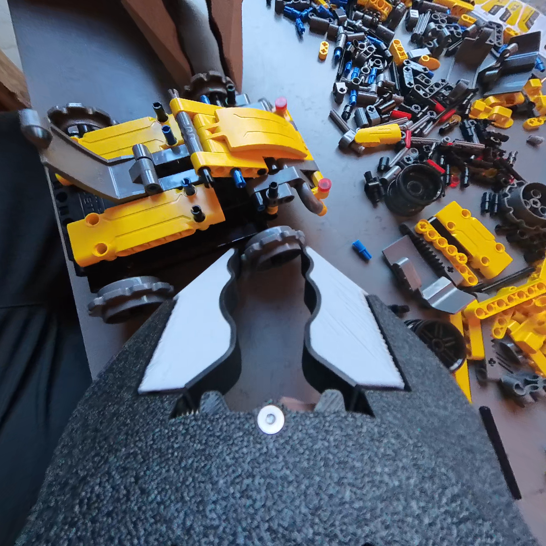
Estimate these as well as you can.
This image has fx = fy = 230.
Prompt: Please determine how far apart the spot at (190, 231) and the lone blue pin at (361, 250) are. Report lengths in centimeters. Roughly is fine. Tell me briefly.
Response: Somewhere around 11 cm.

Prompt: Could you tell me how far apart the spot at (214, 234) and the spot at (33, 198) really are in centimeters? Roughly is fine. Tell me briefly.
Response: It comes to 28 cm.

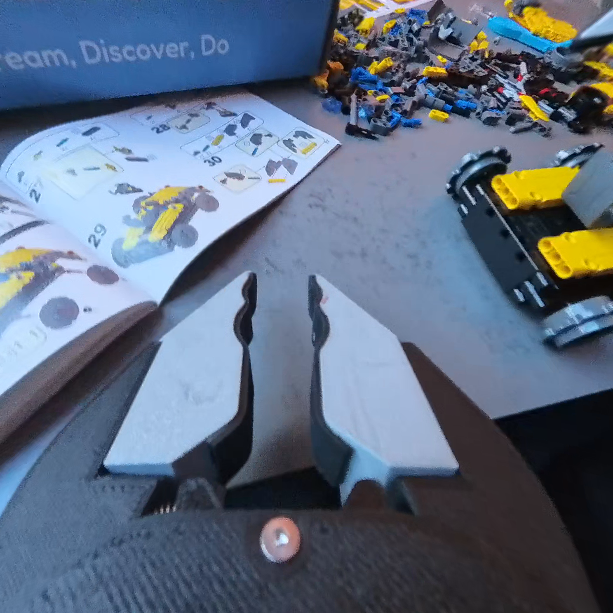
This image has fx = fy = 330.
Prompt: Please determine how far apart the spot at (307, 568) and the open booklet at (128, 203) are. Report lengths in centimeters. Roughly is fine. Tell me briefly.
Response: Somewhere around 18 cm.

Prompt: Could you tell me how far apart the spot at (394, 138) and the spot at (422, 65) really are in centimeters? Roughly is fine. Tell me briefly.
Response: It comes to 13 cm.

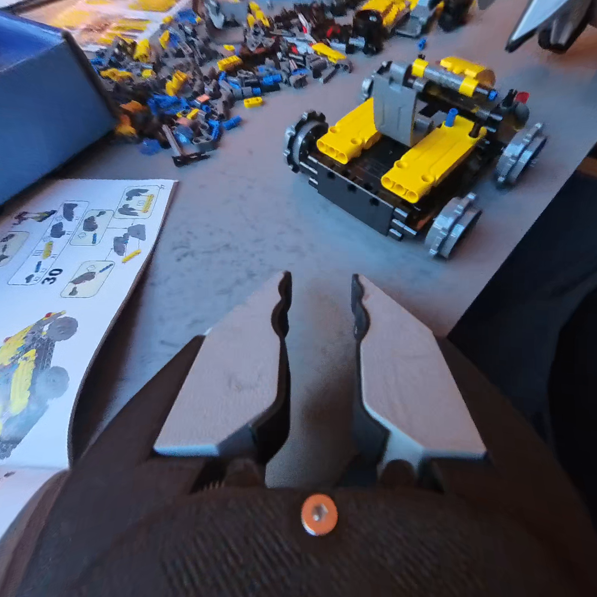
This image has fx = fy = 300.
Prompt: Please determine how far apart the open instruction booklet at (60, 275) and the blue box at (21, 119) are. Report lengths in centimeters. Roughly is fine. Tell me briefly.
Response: Somewhere around 10 cm.

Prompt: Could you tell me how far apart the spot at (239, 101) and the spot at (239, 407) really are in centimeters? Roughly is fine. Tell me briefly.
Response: It comes to 28 cm.

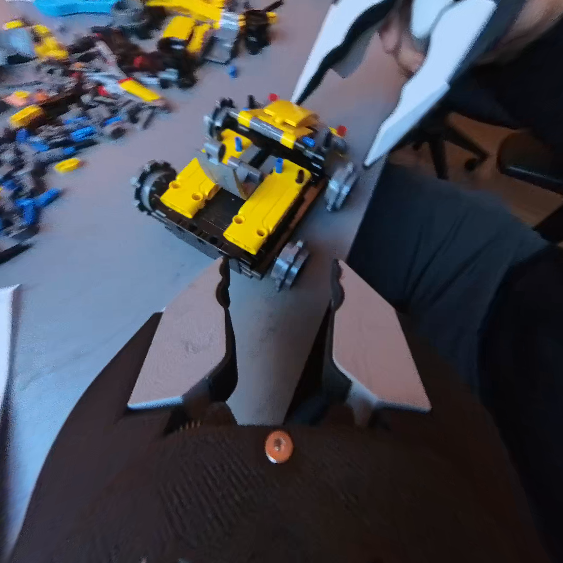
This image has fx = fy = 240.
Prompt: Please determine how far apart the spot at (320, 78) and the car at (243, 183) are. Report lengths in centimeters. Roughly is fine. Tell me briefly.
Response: Somewhere around 12 cm.

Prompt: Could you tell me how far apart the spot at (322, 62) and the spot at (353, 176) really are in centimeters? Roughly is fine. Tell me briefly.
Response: It comes to 8 cm.

